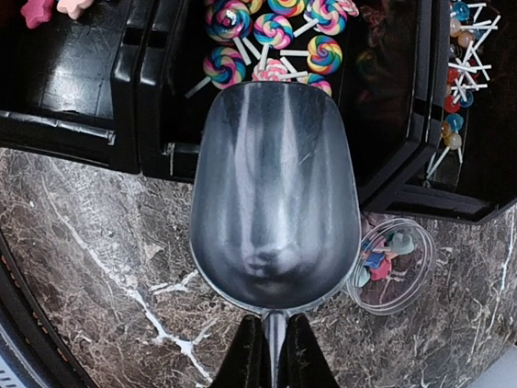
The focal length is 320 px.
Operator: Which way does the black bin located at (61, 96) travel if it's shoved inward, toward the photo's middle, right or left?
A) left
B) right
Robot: B
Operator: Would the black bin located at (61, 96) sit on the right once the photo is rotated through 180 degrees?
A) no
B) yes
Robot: B
